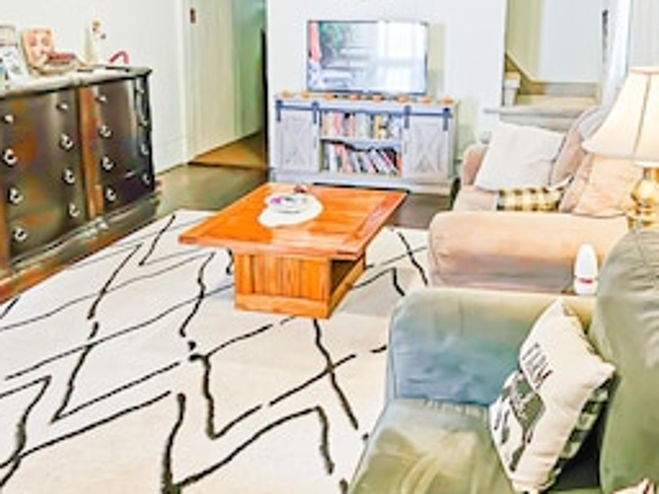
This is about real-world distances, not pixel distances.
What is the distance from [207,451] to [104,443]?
0.32 metres

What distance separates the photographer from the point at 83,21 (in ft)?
15.4

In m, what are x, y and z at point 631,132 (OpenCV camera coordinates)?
(0.89, -0.34, 1.93)

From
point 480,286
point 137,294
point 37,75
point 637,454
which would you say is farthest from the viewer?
point 37,75

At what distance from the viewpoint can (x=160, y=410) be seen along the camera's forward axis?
8.12ft

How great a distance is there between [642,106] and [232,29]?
527cm

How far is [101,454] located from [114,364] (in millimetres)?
564

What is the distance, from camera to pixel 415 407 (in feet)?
5.58

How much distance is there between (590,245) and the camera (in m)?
2.14

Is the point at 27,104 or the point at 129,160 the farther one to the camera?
the point at 129,160

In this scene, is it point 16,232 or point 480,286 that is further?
point 16,232

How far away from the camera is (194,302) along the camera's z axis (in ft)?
10.7

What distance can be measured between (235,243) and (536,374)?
1719 mm

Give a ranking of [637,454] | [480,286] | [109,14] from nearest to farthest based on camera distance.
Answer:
1. [637,454]
2. [480,286]
3. [109,14]

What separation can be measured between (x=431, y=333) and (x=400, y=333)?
0.08 m

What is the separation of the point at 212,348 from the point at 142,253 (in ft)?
4.07

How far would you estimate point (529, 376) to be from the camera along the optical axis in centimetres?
146

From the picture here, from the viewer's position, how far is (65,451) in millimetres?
2288

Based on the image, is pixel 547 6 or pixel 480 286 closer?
pixel 480 286

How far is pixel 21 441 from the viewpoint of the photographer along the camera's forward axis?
2.34 m

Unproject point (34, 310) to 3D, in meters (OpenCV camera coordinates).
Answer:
(-1.25, 0.25, 3.27)

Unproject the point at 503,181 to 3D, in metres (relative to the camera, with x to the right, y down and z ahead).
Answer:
(0.89, -0.34, 3.44)

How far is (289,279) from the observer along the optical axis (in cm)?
308
